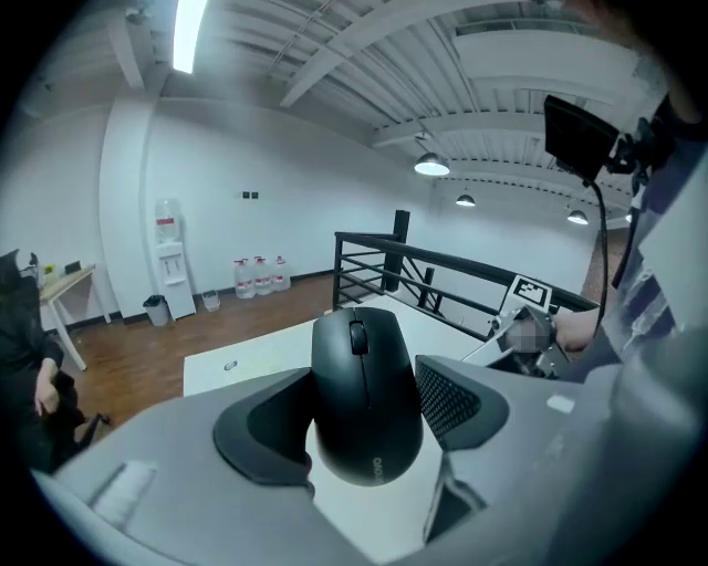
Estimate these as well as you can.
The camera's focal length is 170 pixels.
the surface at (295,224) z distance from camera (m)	2.49
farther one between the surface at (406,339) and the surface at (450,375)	surface at (406,339)
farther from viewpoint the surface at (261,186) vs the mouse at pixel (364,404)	surface at (261,186)
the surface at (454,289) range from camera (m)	4.31
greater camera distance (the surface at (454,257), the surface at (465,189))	surface at (465,189)
